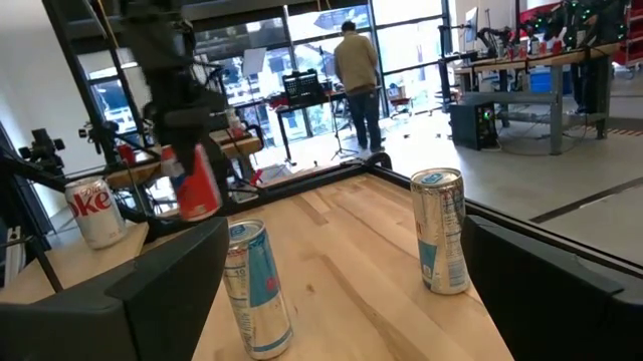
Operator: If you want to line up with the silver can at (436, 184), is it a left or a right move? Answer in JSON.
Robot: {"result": "right"}
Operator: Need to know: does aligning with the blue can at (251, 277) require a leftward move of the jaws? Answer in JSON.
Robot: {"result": true}
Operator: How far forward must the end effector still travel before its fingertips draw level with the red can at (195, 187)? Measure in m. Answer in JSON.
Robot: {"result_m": 0.370}
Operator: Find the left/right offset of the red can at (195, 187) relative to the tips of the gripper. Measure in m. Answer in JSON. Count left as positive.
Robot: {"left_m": 0.204}
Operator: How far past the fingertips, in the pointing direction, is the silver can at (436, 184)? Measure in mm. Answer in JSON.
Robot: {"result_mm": 209}
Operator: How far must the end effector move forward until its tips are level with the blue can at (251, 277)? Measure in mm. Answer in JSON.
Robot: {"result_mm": 149}
